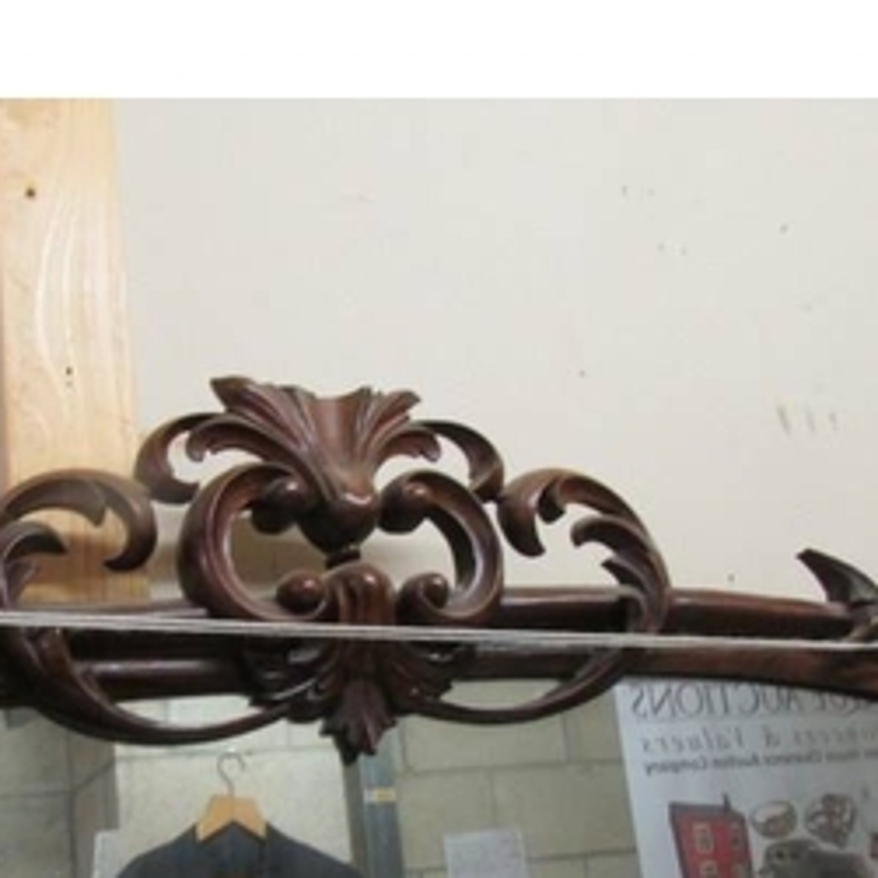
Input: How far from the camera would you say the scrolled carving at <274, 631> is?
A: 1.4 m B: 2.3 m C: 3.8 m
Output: A
